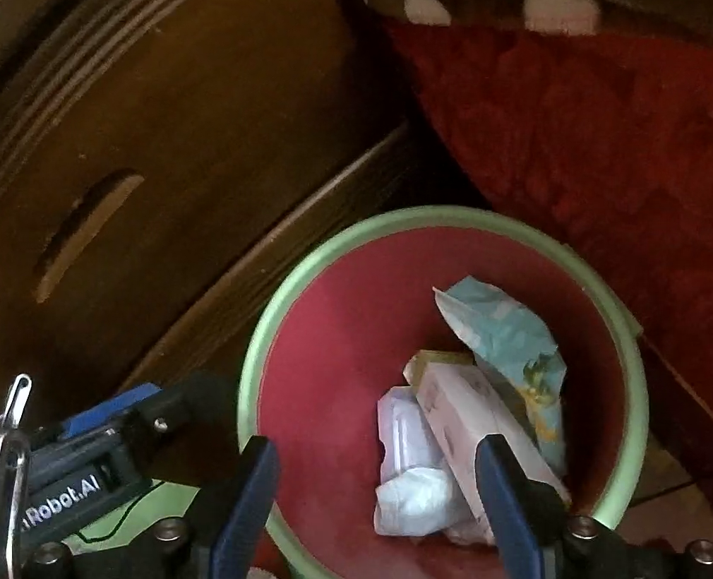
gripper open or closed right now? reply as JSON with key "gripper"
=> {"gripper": "open"}
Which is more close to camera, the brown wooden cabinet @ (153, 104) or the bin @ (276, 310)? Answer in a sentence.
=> In this photo, of the brown wooden cabinet @ (153, 104) and the bin @ (276, 310), the one closer to the camera is the brown wooden cabinet.
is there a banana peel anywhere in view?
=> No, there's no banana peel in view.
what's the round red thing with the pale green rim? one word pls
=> Bin
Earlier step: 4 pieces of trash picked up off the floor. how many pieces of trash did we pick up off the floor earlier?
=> 4 pieces
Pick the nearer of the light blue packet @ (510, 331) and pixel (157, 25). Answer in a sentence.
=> Of the light blue packet @ (510, 331) and pixel (157, 25), the one in front from the camera's view is pixel (157, 25).
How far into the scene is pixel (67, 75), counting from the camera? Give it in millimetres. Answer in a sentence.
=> Pixel (67, 75) has a depth from the camera of 142 mm.
